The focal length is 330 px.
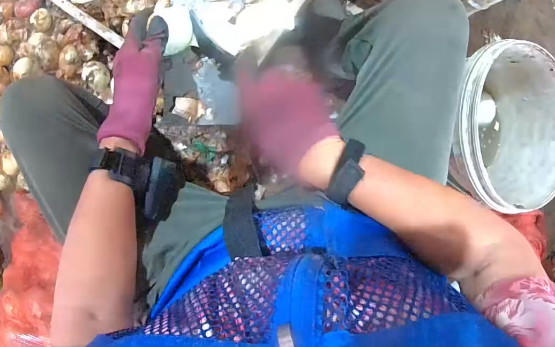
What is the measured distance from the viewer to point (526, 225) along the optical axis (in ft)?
2.51

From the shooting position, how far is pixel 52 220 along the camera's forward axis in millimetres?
311

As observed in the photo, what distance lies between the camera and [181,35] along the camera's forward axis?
416mm

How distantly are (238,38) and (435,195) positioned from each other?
320 millimetres

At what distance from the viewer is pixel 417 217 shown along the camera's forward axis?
0.924ft

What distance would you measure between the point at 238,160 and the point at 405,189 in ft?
1.66

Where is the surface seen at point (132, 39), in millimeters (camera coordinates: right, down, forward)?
(-177, -157, 346)

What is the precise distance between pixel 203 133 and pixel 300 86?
24.5 centimetres

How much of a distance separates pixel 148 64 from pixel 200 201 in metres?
0.17

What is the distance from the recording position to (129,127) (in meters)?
0.32

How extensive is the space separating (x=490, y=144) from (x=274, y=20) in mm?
597

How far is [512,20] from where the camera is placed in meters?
0.75

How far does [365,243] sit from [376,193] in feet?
0.15

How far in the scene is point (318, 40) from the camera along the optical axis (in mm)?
702

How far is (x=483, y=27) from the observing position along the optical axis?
0.76m

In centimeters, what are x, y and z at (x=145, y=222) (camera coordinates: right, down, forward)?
(-14.8, 5.7, 34.9)

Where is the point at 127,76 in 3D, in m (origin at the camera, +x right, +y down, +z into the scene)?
(-0.164, -0.101, 0.320)

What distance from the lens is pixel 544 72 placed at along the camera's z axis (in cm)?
46.3
